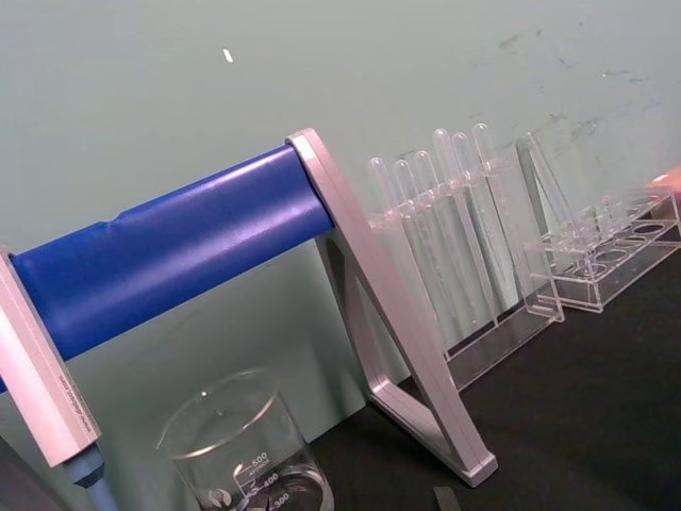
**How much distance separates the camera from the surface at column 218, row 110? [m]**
0.409 m

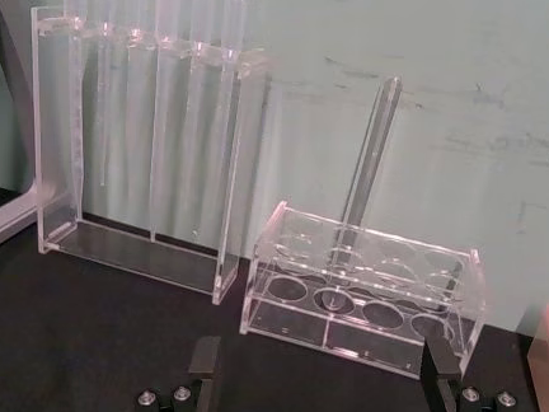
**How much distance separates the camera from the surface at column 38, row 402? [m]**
0.284 m

